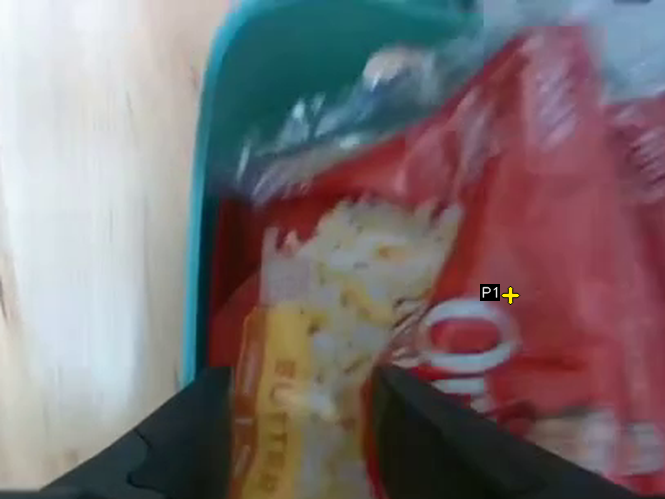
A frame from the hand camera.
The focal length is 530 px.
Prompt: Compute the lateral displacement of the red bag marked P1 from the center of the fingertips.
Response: Probably 39 millimetres to the right.

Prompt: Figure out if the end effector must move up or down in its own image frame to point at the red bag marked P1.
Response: Should be up.

